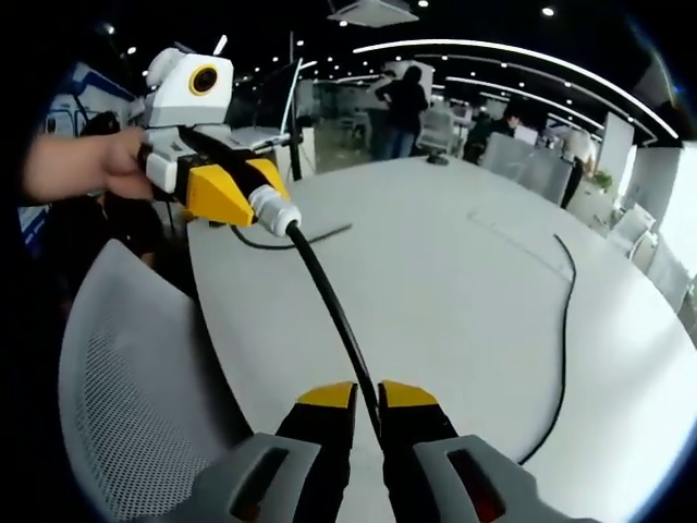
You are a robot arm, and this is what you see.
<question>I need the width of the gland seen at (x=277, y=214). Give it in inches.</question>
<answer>I'd put it at 0.7 in.</answer>
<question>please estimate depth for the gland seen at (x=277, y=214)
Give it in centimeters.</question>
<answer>Roughly 10.4 cm.</answer>
